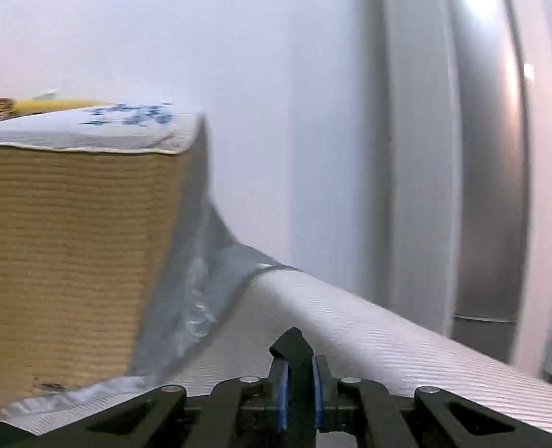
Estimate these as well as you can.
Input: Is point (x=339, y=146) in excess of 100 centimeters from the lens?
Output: no
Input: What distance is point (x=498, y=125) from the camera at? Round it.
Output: around 67 centimeters
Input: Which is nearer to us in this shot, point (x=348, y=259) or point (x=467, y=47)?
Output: point (x=467, y=47)
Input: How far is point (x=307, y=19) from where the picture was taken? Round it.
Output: around 82 centimeters
